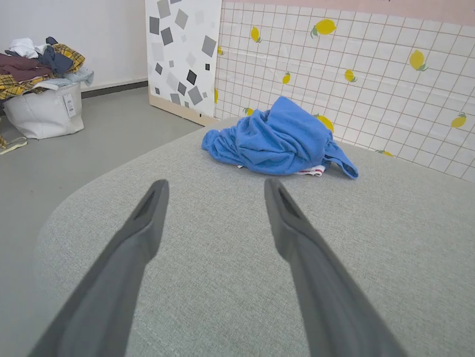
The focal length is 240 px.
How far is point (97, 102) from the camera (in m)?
1.709
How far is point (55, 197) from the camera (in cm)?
87.1
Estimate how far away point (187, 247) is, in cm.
25.5
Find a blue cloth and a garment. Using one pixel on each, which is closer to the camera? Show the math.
Blue cloth: at (277, 143), depth: about 33.0 cm
Garment: at (22, 67), depth: about 100.0 cm
Depths: 33.0 < 100.0
Closer: blue cloth
